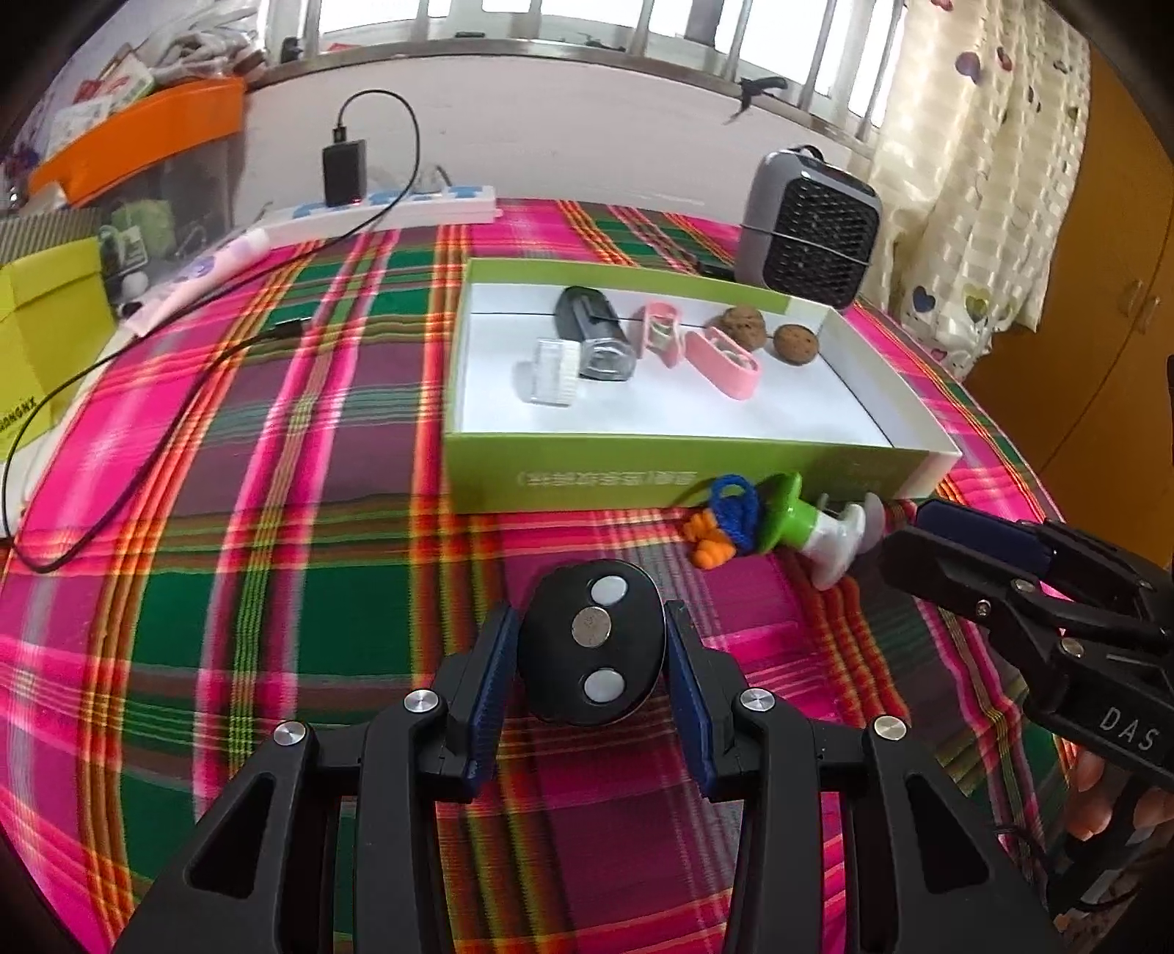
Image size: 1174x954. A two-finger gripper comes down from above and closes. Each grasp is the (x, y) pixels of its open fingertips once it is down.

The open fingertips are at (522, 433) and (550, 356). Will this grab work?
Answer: Yes

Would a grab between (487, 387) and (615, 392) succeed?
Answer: Yes

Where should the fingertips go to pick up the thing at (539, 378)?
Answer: [[508, 389], [597, 396]]

